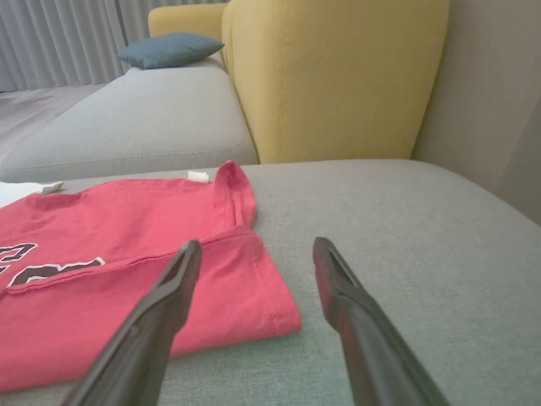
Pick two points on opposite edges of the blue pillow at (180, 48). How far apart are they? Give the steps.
True size ≈ 53.4 cm
Opposite edges: (124, 61), (218, 40)
Apparent size = √((218 - 124)² + (61 - 40)²) = 96 px
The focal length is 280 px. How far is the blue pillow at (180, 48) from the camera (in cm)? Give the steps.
Distance from the camera = focal length · true size / apparent size = 280 · 53.4 / 96 = 155.8 cm
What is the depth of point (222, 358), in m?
0.174
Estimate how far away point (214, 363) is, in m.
0.172
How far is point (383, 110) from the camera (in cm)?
49.4
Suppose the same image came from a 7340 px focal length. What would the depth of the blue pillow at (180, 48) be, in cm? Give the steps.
Distance from the camera = focal length · true size / apparent size = 7340 · 53.4 / 96 = 4082.9 cm
